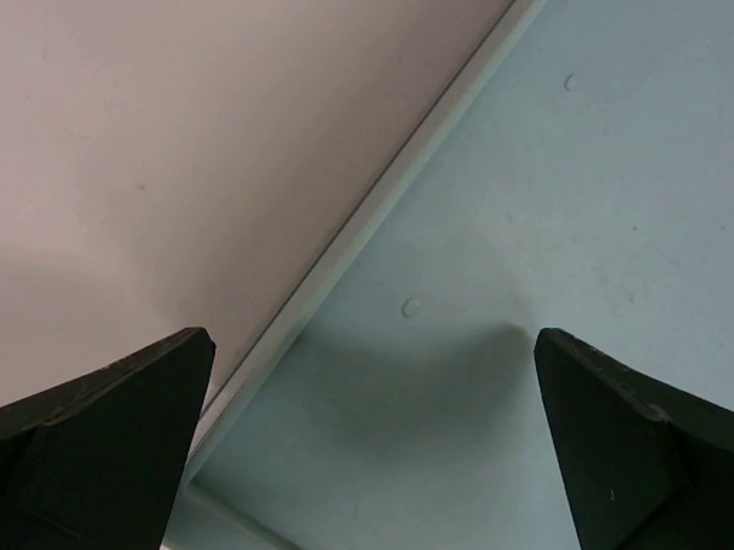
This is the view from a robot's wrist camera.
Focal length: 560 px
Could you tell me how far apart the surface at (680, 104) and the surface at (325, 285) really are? 12.0 centimeters
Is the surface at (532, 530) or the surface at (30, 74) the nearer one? The surface at (532, 530)
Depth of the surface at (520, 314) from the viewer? 15.6 centimeters
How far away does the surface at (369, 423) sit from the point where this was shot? 14.9 centimeters
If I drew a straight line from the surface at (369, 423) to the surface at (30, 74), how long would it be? 25.9 centimeters
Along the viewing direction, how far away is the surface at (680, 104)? 16.2 centimeters
